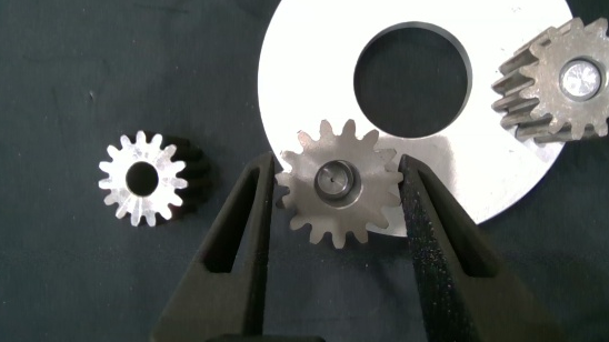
camera to the surface at (509,24) distance pls Answer: ~15.2 centimetres
Distance of the dark mat at (40,68) from the lens? Answer: ~18.7 centimetres
How far back from the lens is the flat white disc at (306,44)? Answer: ~16.3 centimetres
Estimate the camera's range to the surface at (348,288). Answer: ~17.2 centimetres
Pick the nearer of the surface at (11,290) and the surface at (407,8). Answer: The surface at (407,8)
How far off is the surface at (178,113) from whoever took this picture? Answer: ~17.9 centimetres
Could you estimate how far the surface at (379,198) is from the camera? Answer: ~11.4 centimetres
